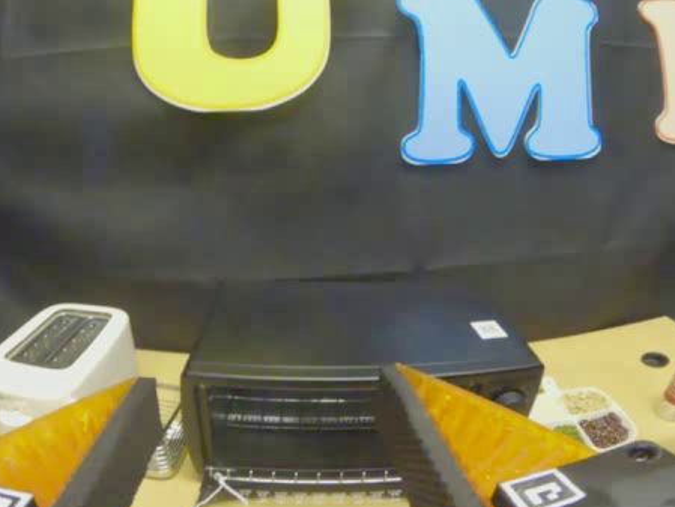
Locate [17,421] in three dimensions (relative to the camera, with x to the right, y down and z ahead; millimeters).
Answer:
(-325, 229, 408)

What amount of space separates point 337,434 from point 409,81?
0.552m

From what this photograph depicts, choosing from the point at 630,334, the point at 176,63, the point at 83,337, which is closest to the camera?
the point at 83,337

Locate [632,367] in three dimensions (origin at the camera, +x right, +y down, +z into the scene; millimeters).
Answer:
(505, 246, 689)

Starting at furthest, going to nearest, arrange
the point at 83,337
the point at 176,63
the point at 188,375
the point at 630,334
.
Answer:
the point at 630,334
the point at 176,63
the point at 83,337
the point at 188,375

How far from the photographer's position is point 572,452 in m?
0.098

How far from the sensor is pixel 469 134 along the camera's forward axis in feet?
2.318

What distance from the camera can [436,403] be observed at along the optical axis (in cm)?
13.6

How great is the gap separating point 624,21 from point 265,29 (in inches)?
25.35

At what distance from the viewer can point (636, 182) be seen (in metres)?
0.755

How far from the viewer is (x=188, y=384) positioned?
0.438 m

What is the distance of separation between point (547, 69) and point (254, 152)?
1.632ft

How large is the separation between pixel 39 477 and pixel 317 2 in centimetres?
70.6

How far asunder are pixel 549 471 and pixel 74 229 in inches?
30.77

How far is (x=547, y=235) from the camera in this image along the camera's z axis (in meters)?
0.772

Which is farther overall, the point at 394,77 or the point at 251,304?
the point at 394,77

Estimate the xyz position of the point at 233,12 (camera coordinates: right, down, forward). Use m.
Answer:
(-0.146, -0.402, 0.615)

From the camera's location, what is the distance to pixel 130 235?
0.715m

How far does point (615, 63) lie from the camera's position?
67.3 centimetres

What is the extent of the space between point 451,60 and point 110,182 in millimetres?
572

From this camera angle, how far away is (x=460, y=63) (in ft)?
2.169

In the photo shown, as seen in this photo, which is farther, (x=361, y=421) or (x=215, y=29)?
(x=215, y=29)

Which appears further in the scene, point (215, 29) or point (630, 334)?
point (630, 334)
